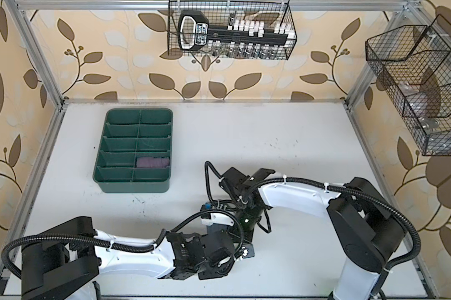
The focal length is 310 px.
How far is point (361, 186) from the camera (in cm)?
51.3
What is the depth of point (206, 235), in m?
0.641
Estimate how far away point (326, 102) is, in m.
1.227
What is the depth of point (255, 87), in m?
1.210
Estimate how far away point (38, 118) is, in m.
1.084
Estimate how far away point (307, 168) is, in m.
1.024
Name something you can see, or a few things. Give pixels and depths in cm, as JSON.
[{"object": "purple sock", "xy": [143, 161], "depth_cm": 98.2}]
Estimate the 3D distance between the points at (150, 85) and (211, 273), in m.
0.730
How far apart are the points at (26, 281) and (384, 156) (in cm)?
112.0
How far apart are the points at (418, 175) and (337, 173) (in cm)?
21.7
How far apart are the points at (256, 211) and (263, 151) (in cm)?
38.9
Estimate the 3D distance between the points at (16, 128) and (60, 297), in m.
0.696
